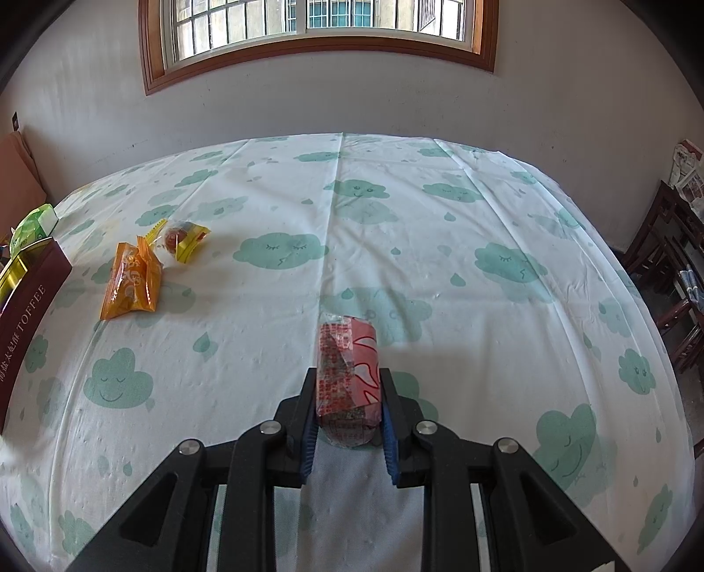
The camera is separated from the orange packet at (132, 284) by 0.142 m.
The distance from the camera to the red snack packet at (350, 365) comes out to 0.102 m.
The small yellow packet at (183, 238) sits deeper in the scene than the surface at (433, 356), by 0.046 m.
